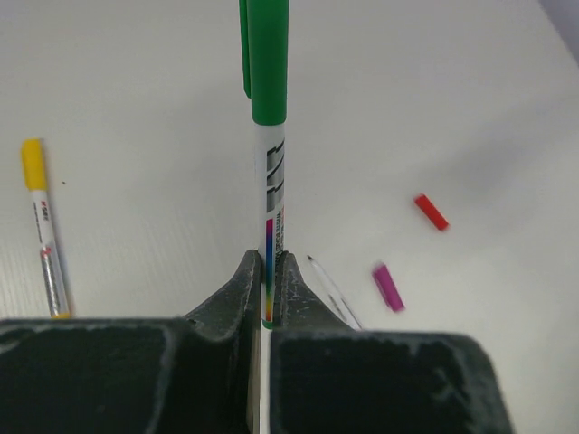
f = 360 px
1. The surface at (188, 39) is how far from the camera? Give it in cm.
33.8 cm
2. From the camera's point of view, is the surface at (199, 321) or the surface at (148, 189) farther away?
the surface at (148, 189)
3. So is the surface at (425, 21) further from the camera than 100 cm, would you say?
nope
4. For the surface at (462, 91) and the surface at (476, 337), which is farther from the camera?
the surface at (462, 91)
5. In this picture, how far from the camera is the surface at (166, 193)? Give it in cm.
28.8 cm
